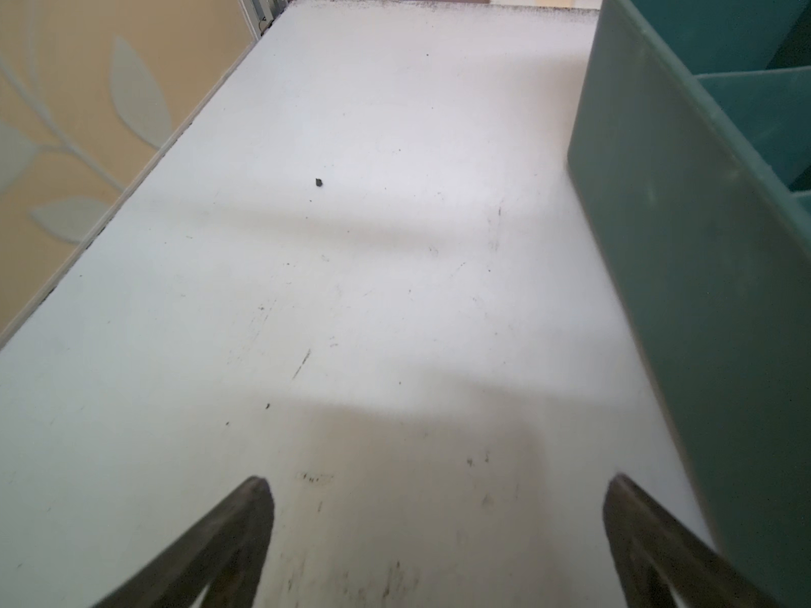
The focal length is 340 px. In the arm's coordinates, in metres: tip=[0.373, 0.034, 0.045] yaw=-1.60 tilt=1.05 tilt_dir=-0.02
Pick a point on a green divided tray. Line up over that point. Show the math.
Green divided tray: pixel (749, 148)
Going straight down, the gripper lands at: (437, 510)
Gap right in the picture ≈ 0.081 m
Gap up in the picture ≈ 0.069 m
Picture right, in the arm's axes = (cos(yaw), sin(yaw)) = (cos(-1.60), sin(-1.60)) = (-0.029, -1.000)
Picture up, in the arm's axes = (-sin(yaw), cos(yaw)) = (1.000, -0.029)
Move = gap right × picture right + gap up × picture up = 0.081 × (-0.029, -1.000) + 0.069 × (1.000, -0.029) = (0.067, -0.083) m
New position = tip + move = (0.373, 0.034) + (0.067, -0.083) = (0.440, -0.049) m
Distance to move = √(0.067² + (-0.083)²) = 0.107 m
Lined up before the move (within 0.02 m)? 0.107 ≥ 0.02, so no
